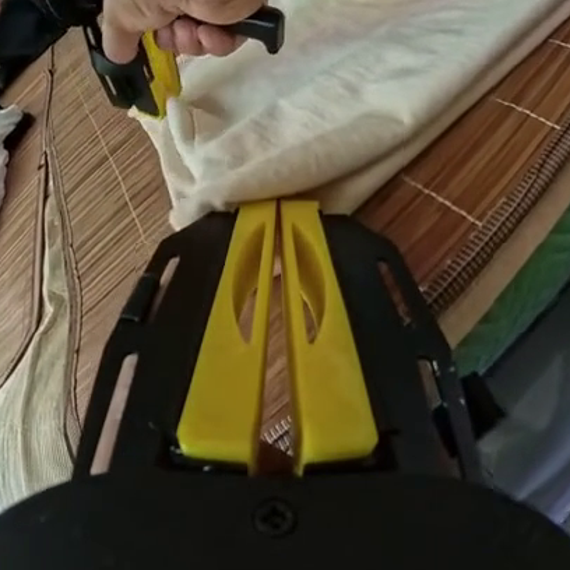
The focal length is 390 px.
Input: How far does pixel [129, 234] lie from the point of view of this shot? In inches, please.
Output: Approximately 16.1 inches
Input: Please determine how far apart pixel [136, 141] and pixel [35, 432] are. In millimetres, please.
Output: Approximately 410 millimetres
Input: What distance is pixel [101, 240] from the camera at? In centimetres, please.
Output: Approximately 43.3 centimetres
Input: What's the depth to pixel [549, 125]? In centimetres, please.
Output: Approximately 19.8 centimetres
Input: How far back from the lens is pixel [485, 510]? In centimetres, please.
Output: Approximately 5.2 centimetres
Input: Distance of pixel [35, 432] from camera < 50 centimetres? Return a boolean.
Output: True
